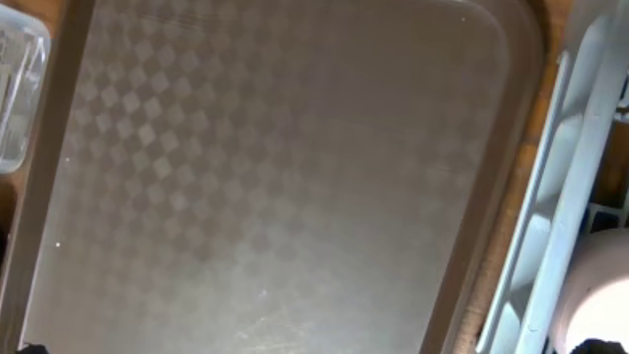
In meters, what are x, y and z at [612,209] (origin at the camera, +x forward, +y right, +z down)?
(0.253, 0.143, 0.016)

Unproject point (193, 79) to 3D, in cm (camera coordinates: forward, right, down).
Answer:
(33.5, -7.7, -6.2)

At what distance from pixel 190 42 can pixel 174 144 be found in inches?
2.58

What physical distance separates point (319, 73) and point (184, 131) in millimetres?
96

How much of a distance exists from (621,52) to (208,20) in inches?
9.29

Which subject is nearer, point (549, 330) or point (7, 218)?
point (549, 330)

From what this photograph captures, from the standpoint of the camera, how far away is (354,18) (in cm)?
30.5

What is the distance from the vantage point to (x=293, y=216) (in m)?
0.314

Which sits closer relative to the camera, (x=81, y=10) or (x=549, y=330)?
(x=549, y=330)

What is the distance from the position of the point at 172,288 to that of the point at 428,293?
0.536 ft

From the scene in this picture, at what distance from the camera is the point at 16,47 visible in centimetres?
33.7

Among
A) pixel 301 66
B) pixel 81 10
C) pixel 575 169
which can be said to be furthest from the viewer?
pixel 81 10

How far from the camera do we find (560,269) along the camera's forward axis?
18.2 cm

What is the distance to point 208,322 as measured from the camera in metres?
0.330

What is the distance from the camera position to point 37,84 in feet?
1.172

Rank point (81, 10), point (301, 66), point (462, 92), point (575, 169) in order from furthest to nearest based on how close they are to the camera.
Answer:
1. point (81, 10)
2. point (301, 66)
3. point (462, 92)
4. point (575, 169)

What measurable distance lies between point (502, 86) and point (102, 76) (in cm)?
25.6

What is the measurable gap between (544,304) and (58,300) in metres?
0.321

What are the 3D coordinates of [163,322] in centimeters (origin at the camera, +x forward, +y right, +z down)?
(33.9, -10.0, 9.6)

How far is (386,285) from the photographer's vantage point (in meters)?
0.297

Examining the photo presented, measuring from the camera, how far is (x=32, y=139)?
35.8 cm

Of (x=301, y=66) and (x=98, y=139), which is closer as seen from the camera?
(x=301, y=66)

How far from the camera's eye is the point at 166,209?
13.34 inches
